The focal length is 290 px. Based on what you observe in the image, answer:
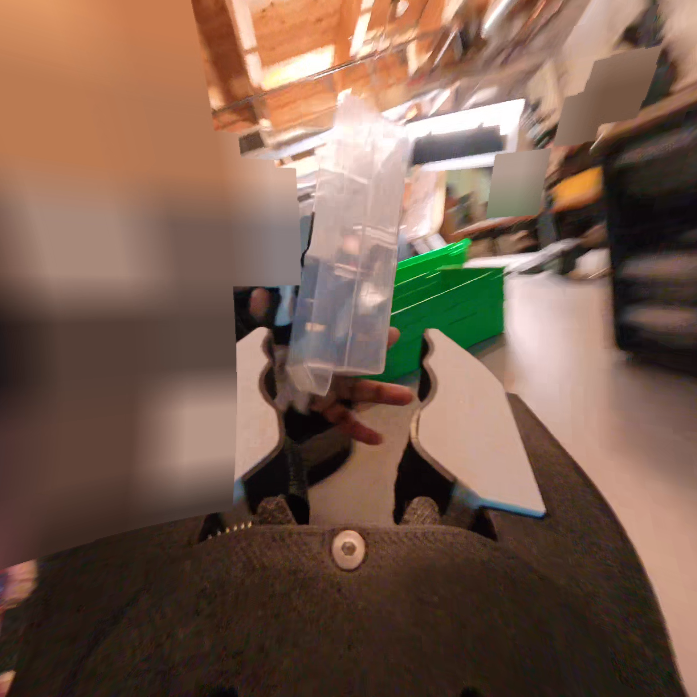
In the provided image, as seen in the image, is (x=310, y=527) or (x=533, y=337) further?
(x=533, y=337)

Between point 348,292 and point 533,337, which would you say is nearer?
point 348,292

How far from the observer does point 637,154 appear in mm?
236

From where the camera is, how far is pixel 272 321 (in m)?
0.20

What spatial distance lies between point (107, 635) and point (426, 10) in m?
5.98

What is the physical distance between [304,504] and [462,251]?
0.70 m

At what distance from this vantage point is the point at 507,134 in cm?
70.0

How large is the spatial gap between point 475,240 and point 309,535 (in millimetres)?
3369

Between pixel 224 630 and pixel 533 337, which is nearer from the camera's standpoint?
pixel 224 630

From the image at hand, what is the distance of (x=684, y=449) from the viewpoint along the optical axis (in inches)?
8.05

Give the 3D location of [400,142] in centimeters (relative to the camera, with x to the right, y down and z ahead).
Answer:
(2.6, -10.4, 14.8)

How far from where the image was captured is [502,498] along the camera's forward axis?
2.44 inches

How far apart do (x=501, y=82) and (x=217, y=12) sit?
3.98m

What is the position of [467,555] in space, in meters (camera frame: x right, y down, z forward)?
(0.020, 0.035, 0.049)

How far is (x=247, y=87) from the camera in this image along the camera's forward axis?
392.3cm

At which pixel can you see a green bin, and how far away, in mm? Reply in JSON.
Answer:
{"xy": [452, 301], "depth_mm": 430}

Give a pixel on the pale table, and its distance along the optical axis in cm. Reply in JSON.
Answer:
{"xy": [565, 377], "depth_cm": 31.7}

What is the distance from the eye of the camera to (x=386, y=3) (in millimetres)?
3528

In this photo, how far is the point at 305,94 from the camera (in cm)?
443.9
